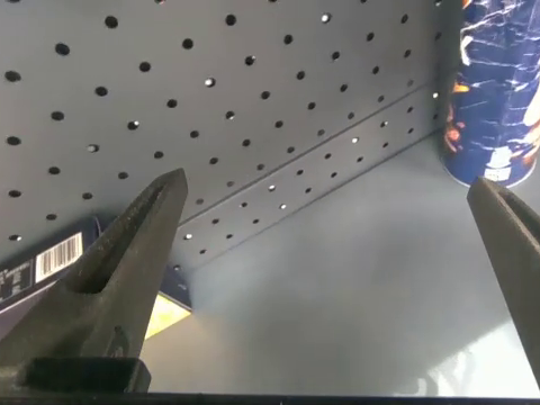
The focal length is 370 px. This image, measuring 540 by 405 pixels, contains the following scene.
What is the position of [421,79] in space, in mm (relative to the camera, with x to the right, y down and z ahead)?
(111, -90, 264)

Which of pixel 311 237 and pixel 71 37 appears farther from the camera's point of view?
pixel 311 237

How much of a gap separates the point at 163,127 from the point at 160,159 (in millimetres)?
22

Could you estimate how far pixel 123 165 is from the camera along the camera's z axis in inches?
8.65

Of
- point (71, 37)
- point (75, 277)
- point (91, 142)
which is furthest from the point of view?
point (91, 142)

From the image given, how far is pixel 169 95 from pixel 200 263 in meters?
0.149

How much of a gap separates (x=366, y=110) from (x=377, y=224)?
0.282 feet

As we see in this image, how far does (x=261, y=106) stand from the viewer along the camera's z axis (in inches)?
9.05

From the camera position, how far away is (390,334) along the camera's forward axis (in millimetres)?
232

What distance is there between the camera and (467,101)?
211 mm

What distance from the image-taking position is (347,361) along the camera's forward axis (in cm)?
23.2

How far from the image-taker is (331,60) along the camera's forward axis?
0.228 m

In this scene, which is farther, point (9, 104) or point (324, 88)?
point (324, 88)

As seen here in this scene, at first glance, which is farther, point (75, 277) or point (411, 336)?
point (411, 336)

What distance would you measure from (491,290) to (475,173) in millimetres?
82

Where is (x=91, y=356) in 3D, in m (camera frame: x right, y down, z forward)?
(-0.035, 0.030, 0.075)

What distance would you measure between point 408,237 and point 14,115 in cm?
24.6

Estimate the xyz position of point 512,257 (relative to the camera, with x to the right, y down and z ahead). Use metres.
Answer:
(0.065, 0.015, 0.094)

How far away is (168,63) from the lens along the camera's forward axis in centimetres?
19.1

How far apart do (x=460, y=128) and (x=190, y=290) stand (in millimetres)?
231

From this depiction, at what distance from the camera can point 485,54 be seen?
0.595 ft

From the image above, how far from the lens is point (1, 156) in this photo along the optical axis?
18.9 cm

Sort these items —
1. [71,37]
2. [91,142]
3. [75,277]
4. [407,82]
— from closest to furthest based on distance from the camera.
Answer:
[75,277]
[71,37]
[91,142]
[407,82]
